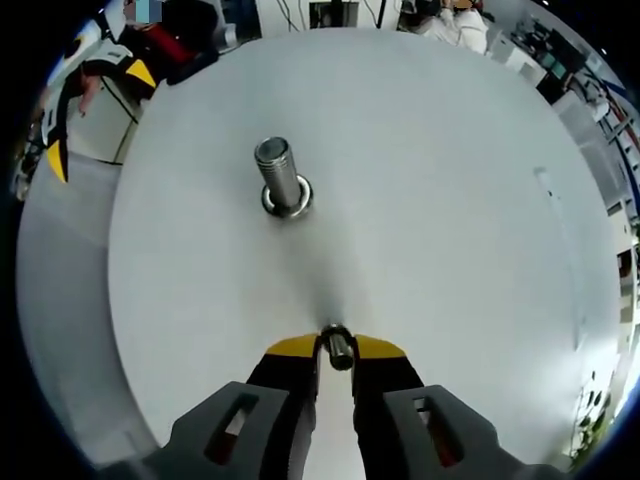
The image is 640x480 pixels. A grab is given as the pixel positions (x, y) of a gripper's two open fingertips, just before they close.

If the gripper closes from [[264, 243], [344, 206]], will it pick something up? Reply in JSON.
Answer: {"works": false, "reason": "misses"}

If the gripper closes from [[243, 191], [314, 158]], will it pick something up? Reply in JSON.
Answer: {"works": true}

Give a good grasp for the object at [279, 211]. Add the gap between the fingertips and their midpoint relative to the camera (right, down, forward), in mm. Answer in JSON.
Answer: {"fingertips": [[251, 192], [314, 169]], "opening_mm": 41, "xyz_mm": [-27, -39, 124]}

